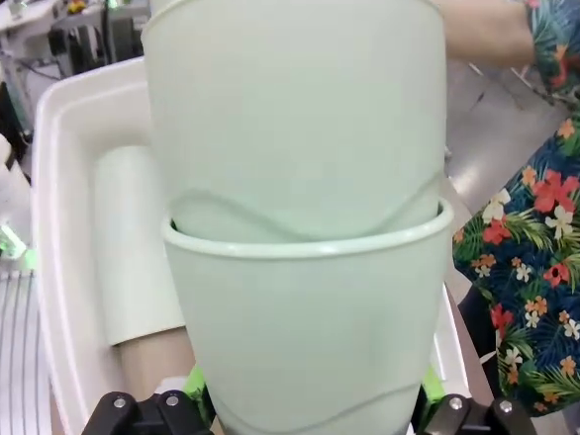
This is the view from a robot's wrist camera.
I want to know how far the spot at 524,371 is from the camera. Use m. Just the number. 0.439
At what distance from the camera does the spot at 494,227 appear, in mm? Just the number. 528
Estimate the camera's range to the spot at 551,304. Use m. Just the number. 0.410
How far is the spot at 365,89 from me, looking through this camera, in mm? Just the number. 57
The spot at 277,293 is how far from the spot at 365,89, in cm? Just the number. 3.9
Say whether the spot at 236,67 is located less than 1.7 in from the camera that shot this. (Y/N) N
